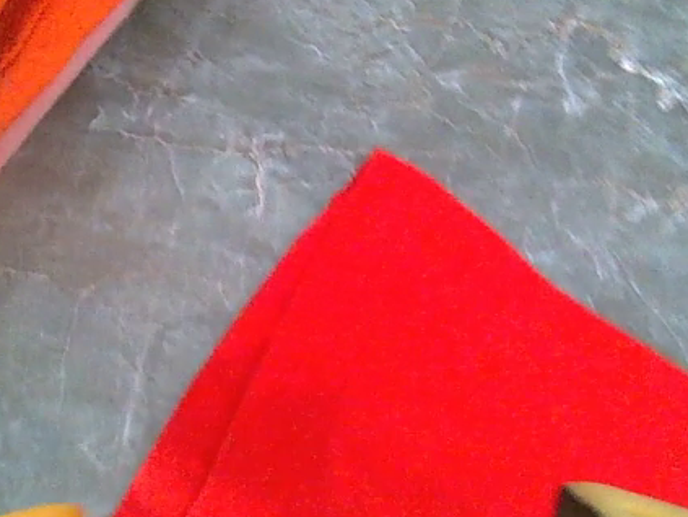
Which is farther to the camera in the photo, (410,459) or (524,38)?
(524,38)

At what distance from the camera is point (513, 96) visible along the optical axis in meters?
0.17

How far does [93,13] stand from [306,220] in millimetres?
69

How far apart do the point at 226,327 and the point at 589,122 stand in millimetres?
109

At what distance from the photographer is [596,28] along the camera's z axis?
0.580 feet

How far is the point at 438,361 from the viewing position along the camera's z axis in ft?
0.52

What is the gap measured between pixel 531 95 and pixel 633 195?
0.04 m

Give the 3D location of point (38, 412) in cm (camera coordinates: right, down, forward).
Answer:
(-7.6, 3.8, 15.3)

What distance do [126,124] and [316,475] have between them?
102 millimetres

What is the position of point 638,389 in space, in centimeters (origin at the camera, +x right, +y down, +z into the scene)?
(7.2, 3.2, 16.0)

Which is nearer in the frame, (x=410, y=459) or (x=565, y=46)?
(x=410, y=459)

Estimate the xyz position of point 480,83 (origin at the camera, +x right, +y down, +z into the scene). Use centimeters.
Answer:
(3.6, -4.6, 17.3)

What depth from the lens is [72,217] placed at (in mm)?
161

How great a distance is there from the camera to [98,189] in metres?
0.16

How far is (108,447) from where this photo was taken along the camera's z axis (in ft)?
0.50

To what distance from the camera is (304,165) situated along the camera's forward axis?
16.7cm

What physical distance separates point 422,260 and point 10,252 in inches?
4.13

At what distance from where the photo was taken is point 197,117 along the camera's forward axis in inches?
6.58

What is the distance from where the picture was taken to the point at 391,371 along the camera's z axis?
0.16 meters

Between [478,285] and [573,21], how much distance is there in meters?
0.08
